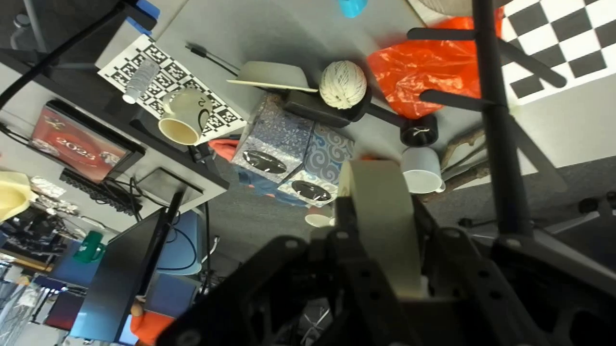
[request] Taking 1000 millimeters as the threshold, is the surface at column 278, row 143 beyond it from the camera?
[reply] No
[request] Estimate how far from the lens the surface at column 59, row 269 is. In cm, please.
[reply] The surface at column 59, row 269 sits about 280.8 centimeters away.
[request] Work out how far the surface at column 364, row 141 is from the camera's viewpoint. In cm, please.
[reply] I'd say 80.0 centimeters.
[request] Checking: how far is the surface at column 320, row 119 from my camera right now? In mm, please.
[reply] Estimated at 708 millimeters.
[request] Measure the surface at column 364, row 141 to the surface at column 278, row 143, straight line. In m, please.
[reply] About 0.226 meters, straight-line.
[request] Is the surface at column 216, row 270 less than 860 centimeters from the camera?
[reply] Yes
